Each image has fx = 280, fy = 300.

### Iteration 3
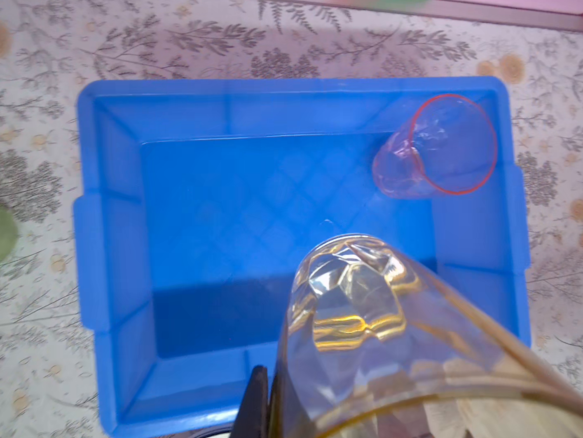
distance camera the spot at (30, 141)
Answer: 26.8cm
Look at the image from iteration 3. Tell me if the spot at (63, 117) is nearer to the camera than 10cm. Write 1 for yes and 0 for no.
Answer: 0

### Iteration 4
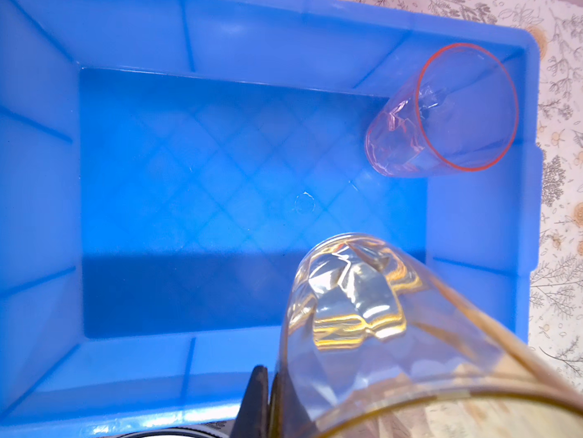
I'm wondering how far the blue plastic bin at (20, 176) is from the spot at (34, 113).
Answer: 4.2cm

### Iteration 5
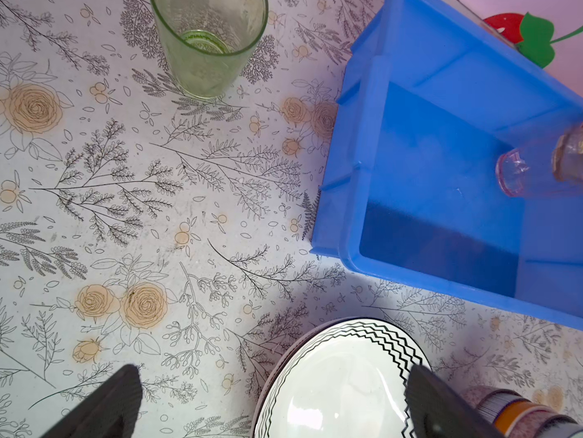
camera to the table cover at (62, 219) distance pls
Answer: 22.7cm
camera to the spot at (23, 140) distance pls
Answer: 22.0cm
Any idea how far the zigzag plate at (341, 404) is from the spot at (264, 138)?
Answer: 27.9cm
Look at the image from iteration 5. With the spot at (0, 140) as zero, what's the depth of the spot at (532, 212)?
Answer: 21.5cm

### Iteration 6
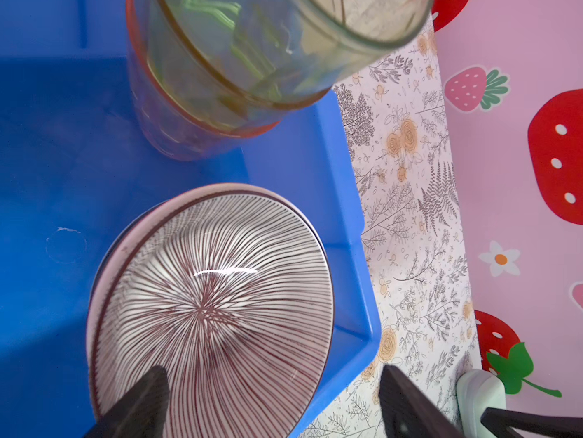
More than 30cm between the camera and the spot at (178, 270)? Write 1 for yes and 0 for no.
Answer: 0
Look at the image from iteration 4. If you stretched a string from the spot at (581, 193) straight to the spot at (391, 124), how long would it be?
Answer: 31.7cm
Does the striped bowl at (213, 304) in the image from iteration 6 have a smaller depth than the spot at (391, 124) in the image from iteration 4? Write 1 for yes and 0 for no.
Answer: 1
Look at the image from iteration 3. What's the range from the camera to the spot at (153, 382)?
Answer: 24.4cm
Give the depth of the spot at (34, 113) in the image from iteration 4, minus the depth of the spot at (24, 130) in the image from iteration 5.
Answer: -5.2cm
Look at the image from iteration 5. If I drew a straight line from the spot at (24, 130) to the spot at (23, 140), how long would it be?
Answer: 0.7cm
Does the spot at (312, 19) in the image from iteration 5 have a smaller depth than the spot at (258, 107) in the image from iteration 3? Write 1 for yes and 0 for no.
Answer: 0
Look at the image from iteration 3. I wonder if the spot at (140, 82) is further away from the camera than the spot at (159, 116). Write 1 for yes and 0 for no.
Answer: 0
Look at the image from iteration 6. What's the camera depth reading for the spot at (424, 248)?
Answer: 41.9cm
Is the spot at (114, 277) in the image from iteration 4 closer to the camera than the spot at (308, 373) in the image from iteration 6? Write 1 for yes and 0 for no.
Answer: 0
